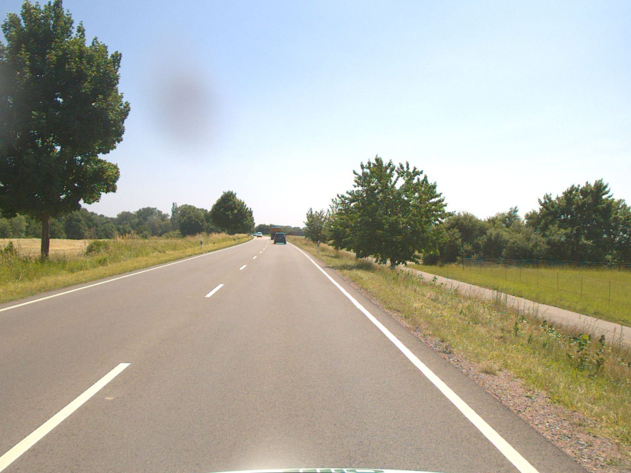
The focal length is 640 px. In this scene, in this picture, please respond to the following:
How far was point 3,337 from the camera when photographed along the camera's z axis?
29.8 feet

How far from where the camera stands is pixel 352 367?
736 cm

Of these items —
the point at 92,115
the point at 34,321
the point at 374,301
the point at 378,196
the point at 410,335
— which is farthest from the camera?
the point at 378,196

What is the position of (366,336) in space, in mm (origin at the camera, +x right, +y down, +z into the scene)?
(757, 1431, 9544)

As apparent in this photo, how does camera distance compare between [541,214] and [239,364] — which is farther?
[541,214]

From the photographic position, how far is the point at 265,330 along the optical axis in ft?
33.7

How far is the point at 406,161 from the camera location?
3268cm

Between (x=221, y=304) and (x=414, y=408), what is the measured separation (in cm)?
845

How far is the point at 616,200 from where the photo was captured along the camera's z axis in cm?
5956

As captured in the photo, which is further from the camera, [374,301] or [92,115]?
[92,115]

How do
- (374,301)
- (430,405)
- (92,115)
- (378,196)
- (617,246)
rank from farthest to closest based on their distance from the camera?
(617,246)
(378,196)
(92,115)
(374,301)
(430,405)

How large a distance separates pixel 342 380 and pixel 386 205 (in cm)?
2611

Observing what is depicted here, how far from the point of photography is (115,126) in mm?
23128

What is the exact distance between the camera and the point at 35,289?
1622 centimetres

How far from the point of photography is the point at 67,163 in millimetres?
23064

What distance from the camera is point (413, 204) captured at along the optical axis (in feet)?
99.4

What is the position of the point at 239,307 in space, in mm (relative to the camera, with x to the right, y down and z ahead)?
(-1572, 1403, 13225)

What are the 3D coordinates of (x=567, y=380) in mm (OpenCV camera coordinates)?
(2768, 1515, 7085)

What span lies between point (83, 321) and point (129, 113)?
560 inches

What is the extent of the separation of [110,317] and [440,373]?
6.55 meters

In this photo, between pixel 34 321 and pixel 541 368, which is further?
pixel 34 321

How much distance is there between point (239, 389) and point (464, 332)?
223 inches

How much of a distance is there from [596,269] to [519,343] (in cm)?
4280
